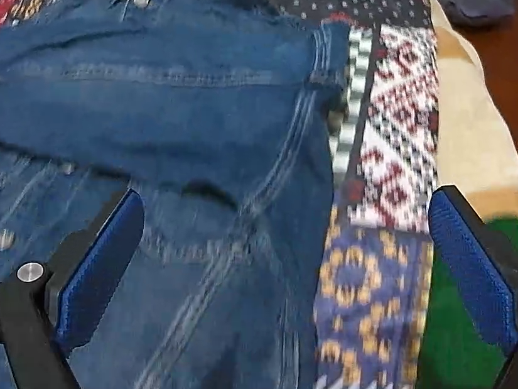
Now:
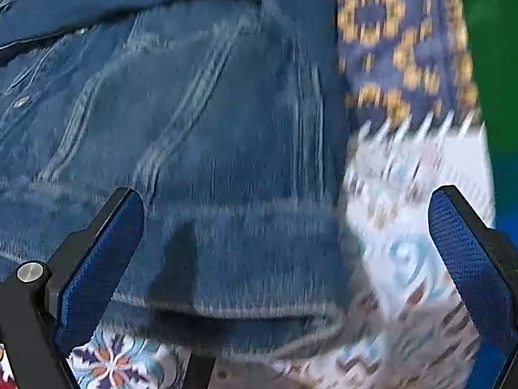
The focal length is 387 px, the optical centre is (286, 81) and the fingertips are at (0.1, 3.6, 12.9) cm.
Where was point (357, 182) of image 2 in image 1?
out of view
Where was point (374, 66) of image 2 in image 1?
[341, 328]
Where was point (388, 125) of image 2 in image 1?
[341, 383]
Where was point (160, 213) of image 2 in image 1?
out of view
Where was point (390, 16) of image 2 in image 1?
[367, 284]
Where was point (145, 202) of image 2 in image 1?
out of view
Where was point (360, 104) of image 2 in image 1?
[323, 357]
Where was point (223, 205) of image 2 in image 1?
out of view
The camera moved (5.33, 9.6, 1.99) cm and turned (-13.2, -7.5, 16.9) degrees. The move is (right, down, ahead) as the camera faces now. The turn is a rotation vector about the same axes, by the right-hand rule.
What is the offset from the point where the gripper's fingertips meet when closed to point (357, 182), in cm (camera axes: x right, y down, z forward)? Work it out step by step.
Match in image 1: out of view, so can't triangulate
Depth ≈ 16.1 cm
Right of the camera ≈ 3.1 cm
Down from the camera ≈ 4.3 cm
Offset = (right, down, depth) − fingertips = (3.1, 4.3, 16.1) − (0.1, 3.6, 12.9) = (3.0, 0.7, 3.2) cm
If I closed now, would that point be between the fingertips? no
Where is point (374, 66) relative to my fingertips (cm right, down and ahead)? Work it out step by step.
Match in image 1: (341, 328)
Lens distortion: too large to triangulate
Depth ≈ 21.2 cm
Right of the camera = (x − centre x) × depth ÷ focal length = (374 − 286) × 21.2 ÷ 387 = 4.8 cm
Down from the camera = (y − centre y) × depth ÷ focal length = (66 − 81) × 21.2 ÷ 387 = -0.8 cm
Offset = (right, down, depth) − fingertips = (4.8, -0.8, 21.2) − (0.1, 3.6, 12.9) = (4.7, -4.4, 8.3) cm
If I closed now, would that point be between the fingertips? no
